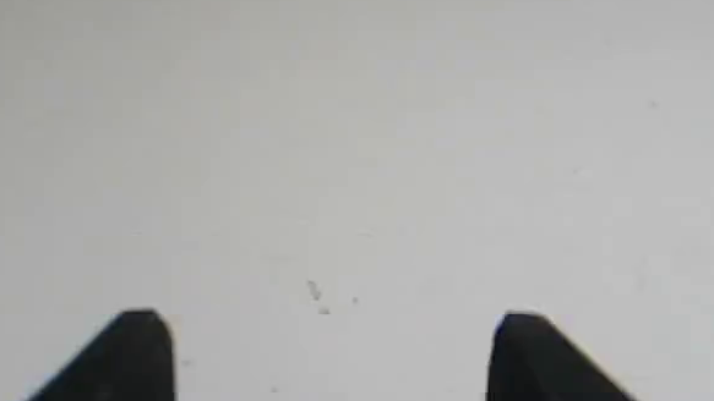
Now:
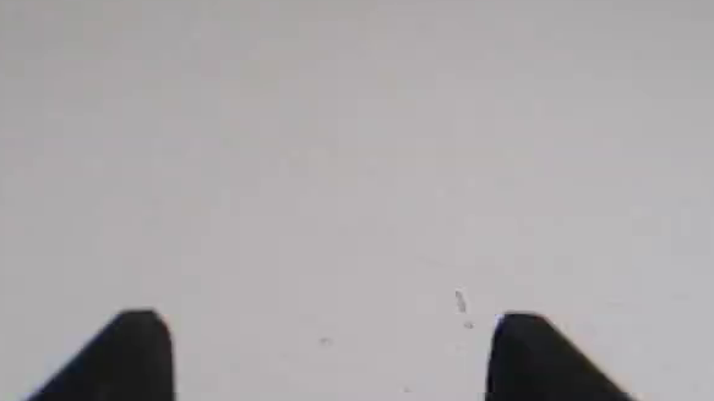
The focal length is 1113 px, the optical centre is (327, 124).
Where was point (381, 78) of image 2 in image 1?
[210, 89]
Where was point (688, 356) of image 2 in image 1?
[535, 290]
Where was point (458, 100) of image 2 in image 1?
[288, 94]
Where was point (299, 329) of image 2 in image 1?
hidden
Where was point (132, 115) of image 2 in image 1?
out of view
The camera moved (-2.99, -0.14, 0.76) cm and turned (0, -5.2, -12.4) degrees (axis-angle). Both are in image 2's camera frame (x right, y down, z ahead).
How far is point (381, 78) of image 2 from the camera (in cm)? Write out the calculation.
Match in image 1: (210, 89)
Lens distortion: small
Corrected for the turn = (210, 89) rotated by (0, 5.2, 12.4) degrees = (321, 76)
Shift in x = 321 − 381 = -60 px
Pixels from centre = 321 − 327 = -6 px
Depth = (focal length × move right − pixels from centre × move ahead) ÷ shift = (1113 × (-2.99) − (-6) × 0.76) ÷ (-60) = (-3327.87 − (-4.56)) ÷ (-60) = -3323.31 ÷ (-60) = 55.4 cm
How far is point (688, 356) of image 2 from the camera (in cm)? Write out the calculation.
Match in image 1: (535, 290)
Lens distortion: small
Corrected for the turn = (535, 290) rotated by (0, 5.2, 12.4) degrees = (599, 346)
Shift in x = 599 − 688 = -89 px
Pixels from centre = 599 − 327 = 272 px
Depth = (focal length × move right − pixels from centre × move ahead) ÷ shift = (1113 × (-2.99) − 272 × 0.76) ÷ (-89) = (-3327.87 − 206.72) ÷ (-89) = -3534.59 ÷ (-89) = 39.7 cm
